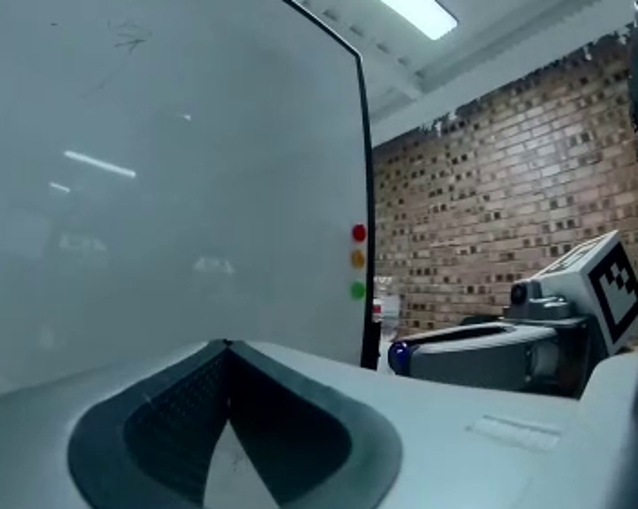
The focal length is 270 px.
How far off is point (x=174, y=122) from whoever took this picture? Roughly is fine. Tell me briefly. -> Maybe 0.24 metres.
what depth is point (x=401, y=238) at
Roughly is fine. Tell me briefly. -> 2.27 metres.
Tell me the distance between point (x=401, y=238) and point (x=267, y=272). Roughly is fine. Answer in a sentence. -> It's about 2.07 metres.
How far do you reckon point (x=44, y=4) is from point (x=86, y=178)? Roughly is fine. Tell me briefly. -> Straight line: 0.21 metres.
What's the straight distance from point (x=385, y=326) over to point (x=174, y=122)? Roughly is fine. Answer in a sentence. -> I'd say 1.99 metres.
